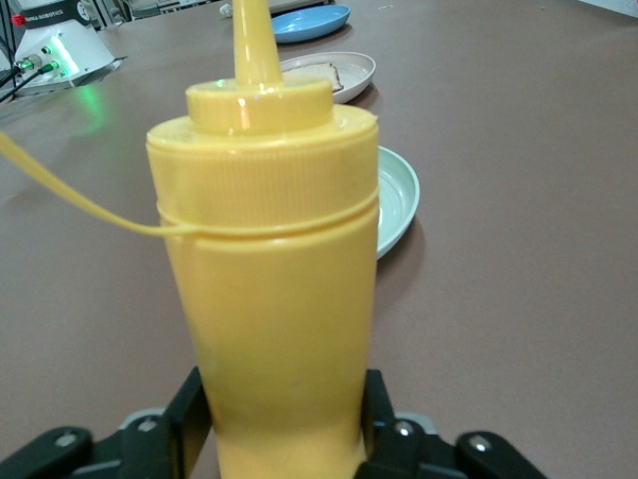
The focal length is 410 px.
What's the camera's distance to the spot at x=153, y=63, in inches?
About 36.5in.
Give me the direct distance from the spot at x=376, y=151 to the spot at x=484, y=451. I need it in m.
About 0.078m.
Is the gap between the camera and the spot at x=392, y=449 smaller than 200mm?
Yes.
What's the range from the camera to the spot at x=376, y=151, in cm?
About 9.1cm.
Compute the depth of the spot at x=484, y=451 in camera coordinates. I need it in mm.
About 101mm.
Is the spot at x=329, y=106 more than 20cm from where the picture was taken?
No.
